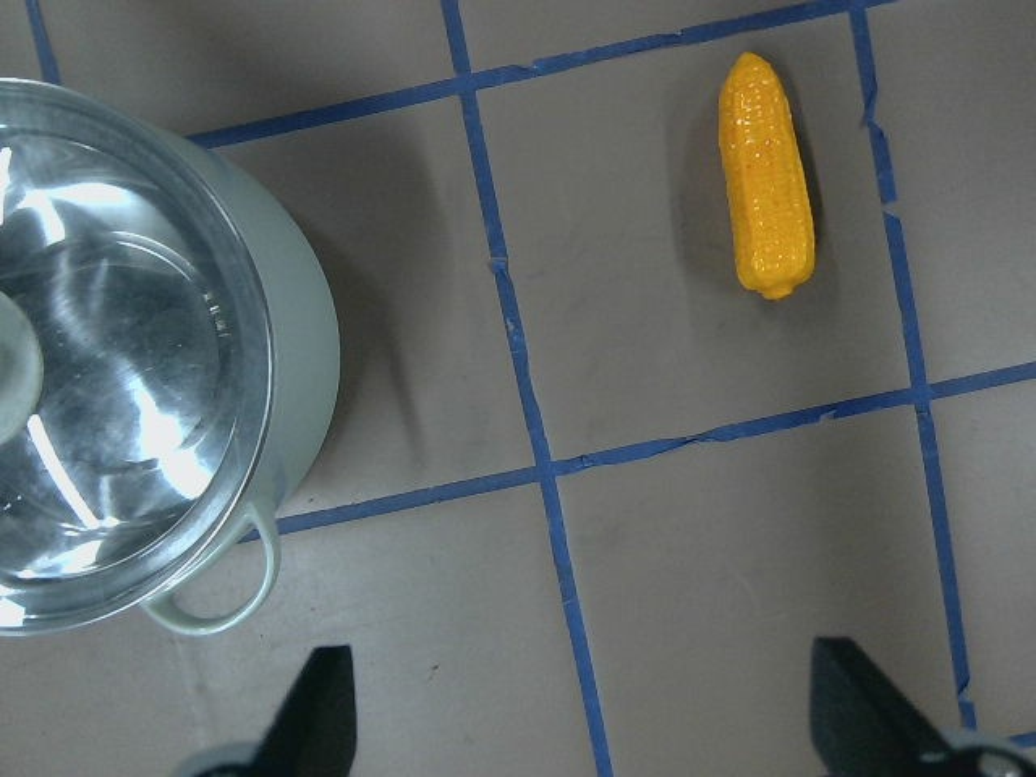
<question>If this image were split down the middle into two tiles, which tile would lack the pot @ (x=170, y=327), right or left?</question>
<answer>right</answer>
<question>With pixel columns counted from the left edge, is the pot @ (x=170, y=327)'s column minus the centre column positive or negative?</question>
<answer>negative</answer>
